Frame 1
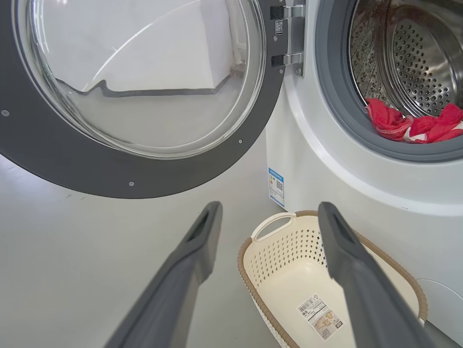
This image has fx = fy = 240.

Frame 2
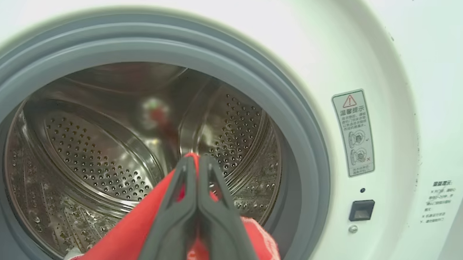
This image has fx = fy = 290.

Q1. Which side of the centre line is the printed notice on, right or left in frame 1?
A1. right

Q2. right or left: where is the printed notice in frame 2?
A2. right

